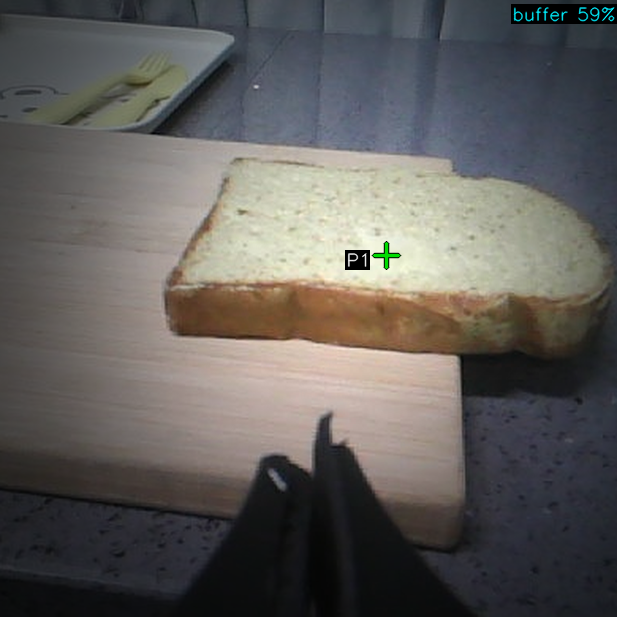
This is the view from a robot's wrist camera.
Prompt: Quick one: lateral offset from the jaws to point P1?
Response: Maybe 27 mm right.

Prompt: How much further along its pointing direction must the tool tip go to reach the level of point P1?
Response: Point P1: 151 mm.

